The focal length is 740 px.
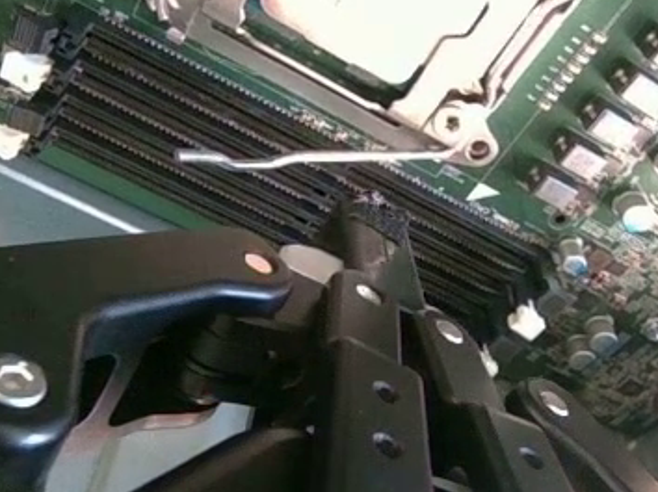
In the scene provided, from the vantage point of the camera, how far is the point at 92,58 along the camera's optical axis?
0.582 feet

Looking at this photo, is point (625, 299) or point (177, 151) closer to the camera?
point (177, 151)

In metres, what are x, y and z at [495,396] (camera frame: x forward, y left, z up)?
(0.112, -0.025, -0.023)

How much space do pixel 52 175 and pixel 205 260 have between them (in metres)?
0.107

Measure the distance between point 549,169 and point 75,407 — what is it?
146 mm

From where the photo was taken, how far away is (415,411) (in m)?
0.092

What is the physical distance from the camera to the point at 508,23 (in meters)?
0.165

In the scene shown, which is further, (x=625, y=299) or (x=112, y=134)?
(x=625, y=299)

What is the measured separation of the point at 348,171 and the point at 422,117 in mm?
24

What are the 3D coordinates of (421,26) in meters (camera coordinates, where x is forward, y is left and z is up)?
(0.165, -0.020, 0.048)

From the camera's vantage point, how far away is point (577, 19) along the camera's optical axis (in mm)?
171

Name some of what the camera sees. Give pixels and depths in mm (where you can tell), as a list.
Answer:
- cover [530, 4]: 163 mm
- thin wire lever [307, 160]

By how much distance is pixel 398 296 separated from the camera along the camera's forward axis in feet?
0.431

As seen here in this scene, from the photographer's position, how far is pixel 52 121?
0.593 ft

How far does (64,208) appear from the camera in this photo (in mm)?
195

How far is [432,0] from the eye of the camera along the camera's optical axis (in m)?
0.162

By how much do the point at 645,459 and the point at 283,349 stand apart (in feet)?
0.605
